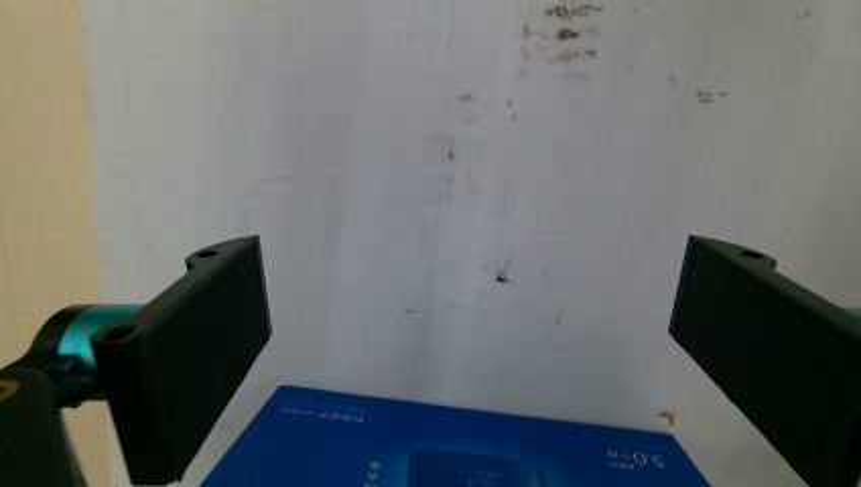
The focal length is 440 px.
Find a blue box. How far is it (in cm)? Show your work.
Location: (323, 439)
Endpoints: (242, 436), (669, 436)
Span in pixels = 669 - 242 = 427 px
Real span ≈ 24.5 cm
Distance = focal length · real span / span in pixels = 440 · 24.5 / 427 = 25.2 cm
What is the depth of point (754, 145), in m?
0.234
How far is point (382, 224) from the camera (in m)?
0.252
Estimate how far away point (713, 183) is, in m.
0.239
